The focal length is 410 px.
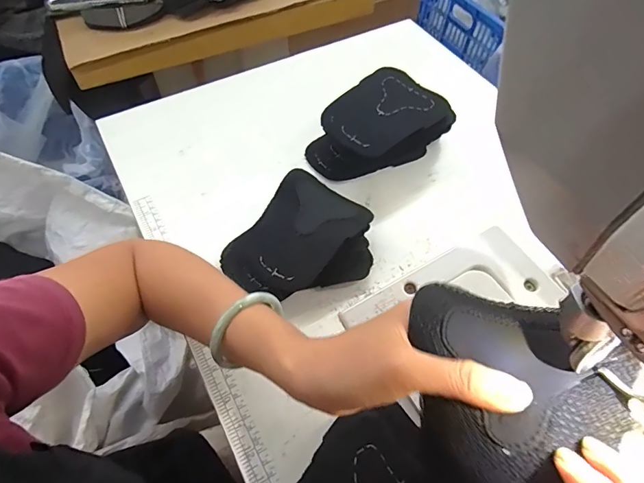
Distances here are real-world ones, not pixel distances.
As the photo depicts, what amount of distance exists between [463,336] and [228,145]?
0.41 metres

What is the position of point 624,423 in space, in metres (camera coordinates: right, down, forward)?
(0.136, 0.082, 0.192)

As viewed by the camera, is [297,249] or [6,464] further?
[297,249]

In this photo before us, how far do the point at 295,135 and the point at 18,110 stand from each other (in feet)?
2.62

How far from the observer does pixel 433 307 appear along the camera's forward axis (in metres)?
0.23

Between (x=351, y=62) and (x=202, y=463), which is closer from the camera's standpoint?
(x=202, y=463)

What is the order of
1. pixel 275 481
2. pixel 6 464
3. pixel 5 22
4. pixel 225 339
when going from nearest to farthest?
1. pixel 6 464
2. pixel 225 339
3. pixel 275 481
4. pixel 5 22

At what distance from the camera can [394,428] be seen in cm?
32.1

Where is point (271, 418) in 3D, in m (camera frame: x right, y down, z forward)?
(-0.045, 0.157, 0.362)

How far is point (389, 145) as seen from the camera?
456mm

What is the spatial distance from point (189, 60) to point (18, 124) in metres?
0.51

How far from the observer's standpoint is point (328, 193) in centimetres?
44.8

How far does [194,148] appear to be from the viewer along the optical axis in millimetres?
526

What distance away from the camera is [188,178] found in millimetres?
535

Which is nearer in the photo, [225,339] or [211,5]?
[225,339]

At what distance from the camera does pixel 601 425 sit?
0.632 feet

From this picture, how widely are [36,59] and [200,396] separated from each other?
2.715ft

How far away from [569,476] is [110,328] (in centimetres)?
29.7

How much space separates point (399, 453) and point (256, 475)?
120 millimetres

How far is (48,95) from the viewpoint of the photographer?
36.06 inches

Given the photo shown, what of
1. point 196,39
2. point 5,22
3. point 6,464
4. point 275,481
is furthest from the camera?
point 5,22

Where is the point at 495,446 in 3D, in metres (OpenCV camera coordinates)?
(0.082, 0.098, 0.200)

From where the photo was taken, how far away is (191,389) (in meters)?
0.59
